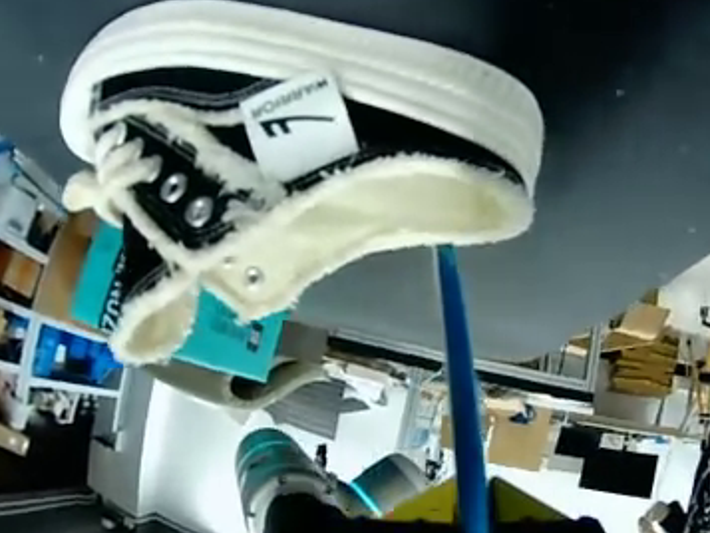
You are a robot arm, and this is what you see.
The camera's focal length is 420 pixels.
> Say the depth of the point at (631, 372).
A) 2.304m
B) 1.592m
A
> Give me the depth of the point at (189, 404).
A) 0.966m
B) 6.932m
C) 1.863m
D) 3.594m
D
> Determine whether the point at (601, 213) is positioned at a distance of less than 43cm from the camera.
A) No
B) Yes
B
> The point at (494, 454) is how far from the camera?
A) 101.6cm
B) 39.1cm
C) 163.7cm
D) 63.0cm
C
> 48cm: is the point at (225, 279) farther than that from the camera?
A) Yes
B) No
B
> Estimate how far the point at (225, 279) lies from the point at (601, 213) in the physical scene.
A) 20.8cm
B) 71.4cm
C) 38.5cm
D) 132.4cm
A
